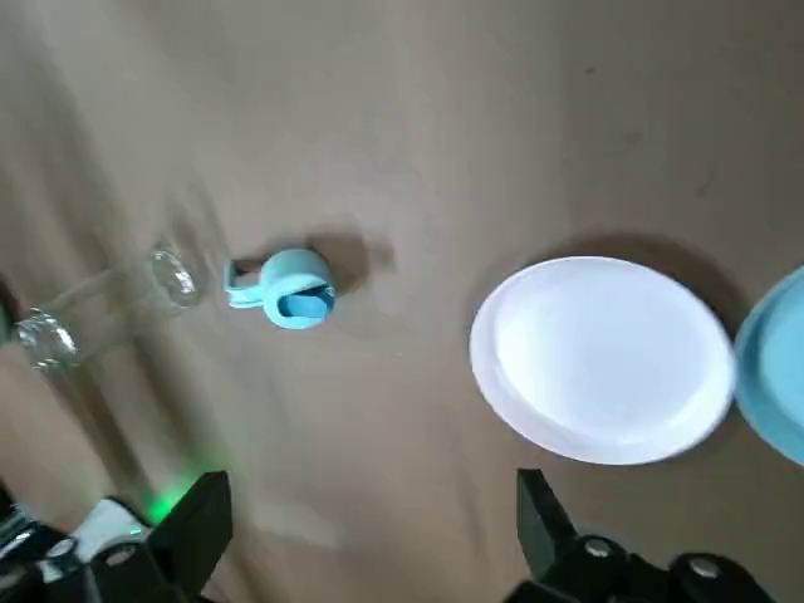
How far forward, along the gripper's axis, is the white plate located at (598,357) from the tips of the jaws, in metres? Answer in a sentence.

Along the tool axis, the white plate located at (598,357) sits beyond the tool tip by 0.219 metres.

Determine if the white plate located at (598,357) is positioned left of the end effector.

No.

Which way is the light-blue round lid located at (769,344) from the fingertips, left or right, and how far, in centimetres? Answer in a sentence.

With respect to the gripper tips, the lateral displacement of the light-blue round lid located at (769,344) is 24.7 centimetres right.

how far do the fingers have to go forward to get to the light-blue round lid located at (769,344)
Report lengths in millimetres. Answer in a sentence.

Depth-wise, along the approach, the light-blue round lid located at (769,344) lies in front of the fingers by 162 millimetres.

